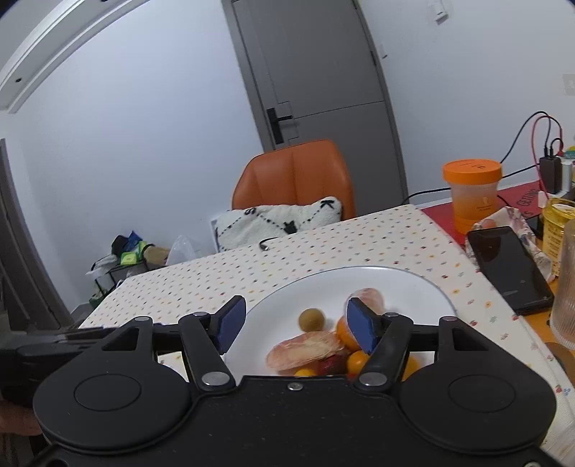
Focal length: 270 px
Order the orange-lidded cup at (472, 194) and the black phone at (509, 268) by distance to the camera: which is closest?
The black phone.
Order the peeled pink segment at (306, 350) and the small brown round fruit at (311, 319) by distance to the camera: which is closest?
The peeled pink segment.
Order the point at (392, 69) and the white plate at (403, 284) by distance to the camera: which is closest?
The white plate at (403, 284).
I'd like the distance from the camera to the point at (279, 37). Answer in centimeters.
137.7 cm.
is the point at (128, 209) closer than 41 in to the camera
Nope.
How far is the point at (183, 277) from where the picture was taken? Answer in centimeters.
51.4 cm.
